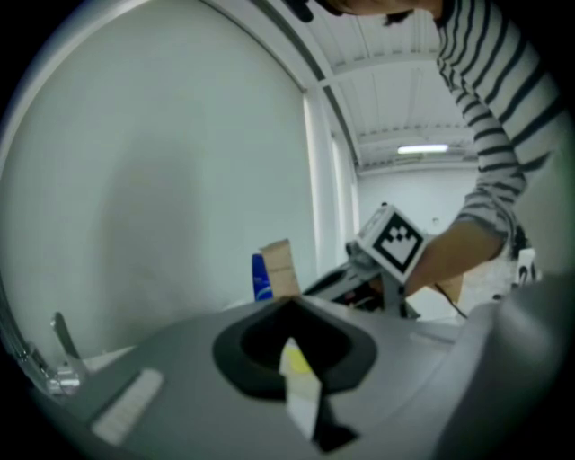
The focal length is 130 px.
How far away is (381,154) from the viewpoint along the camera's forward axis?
2.902 meters

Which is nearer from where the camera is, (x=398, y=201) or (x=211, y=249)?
(x=211, y=249)

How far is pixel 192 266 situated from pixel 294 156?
88.5cm

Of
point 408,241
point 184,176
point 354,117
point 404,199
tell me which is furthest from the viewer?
point 404,199

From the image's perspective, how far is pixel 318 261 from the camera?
114.0 centimetres

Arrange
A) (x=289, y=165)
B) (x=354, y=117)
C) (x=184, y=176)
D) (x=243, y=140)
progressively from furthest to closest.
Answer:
(x=354, y=117) > (x=289, y=165) > (x=243, y=140) > (x=184, y=176)

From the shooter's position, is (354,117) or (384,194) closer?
(354,117)

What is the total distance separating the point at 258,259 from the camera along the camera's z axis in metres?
0.276

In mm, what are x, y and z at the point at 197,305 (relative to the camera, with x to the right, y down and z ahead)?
(-272, 225, 326)

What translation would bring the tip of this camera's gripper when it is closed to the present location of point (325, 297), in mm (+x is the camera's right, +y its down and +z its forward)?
(38, 32, 45)

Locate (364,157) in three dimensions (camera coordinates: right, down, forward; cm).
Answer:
(207.0, -197.9, 319.1)

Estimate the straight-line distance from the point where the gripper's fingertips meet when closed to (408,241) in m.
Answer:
0.131

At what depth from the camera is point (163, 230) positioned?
27.3 centimetres

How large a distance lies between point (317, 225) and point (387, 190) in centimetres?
341.7

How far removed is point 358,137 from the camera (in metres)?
2.381

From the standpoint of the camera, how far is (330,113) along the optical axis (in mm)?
1521

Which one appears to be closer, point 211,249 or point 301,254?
point 211,249

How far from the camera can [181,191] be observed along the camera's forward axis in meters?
0.313

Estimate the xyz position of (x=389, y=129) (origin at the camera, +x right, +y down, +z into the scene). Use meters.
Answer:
(2.058, -2.047, 2.016)

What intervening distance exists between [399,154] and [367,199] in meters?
1.582

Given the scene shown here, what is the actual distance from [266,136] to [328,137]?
0.754m

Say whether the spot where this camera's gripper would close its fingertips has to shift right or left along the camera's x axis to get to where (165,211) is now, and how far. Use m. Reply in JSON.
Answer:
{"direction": "left", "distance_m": 0.327}

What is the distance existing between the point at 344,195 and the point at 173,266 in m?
2.149

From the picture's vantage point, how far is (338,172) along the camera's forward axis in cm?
200.0

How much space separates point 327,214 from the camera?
109.4 centimetres

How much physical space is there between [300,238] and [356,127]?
268.8 centimetres

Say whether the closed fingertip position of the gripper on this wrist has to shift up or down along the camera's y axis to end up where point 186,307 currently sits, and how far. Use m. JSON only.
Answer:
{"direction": "down", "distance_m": 0.169}
